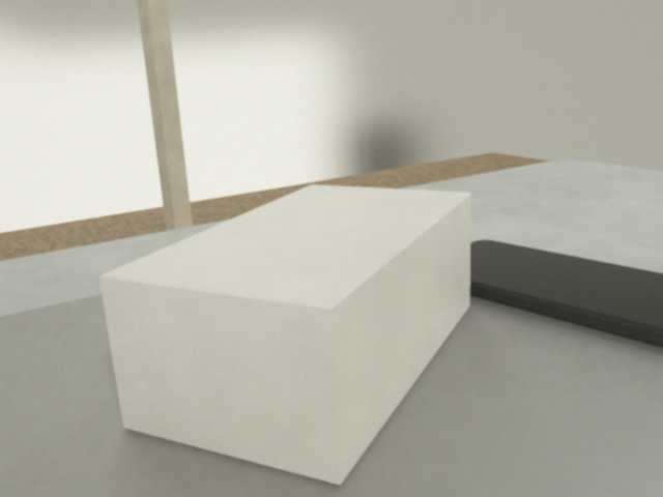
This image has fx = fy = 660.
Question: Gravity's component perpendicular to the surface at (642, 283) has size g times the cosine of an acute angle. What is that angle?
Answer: 0 deg

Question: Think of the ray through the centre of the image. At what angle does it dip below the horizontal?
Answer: 17 deg

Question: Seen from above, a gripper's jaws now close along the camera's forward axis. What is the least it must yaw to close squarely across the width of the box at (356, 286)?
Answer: 64 deg

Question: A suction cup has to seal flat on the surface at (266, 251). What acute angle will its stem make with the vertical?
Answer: 0 deg

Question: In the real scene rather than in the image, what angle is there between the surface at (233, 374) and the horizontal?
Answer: 90 deg

